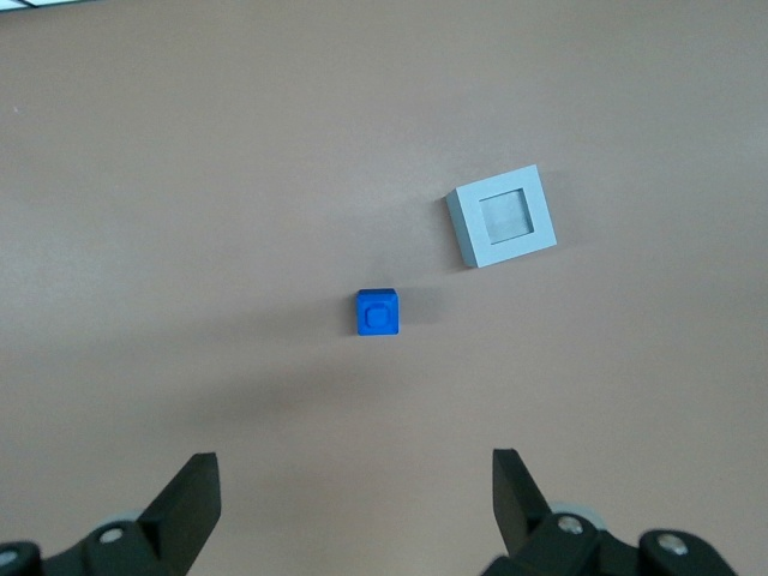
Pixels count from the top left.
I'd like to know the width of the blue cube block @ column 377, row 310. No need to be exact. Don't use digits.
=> Four centimetres
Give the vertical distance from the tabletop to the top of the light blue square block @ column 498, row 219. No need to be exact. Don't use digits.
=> Eight centimetres
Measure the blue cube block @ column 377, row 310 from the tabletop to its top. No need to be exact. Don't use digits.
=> Seven centimetres
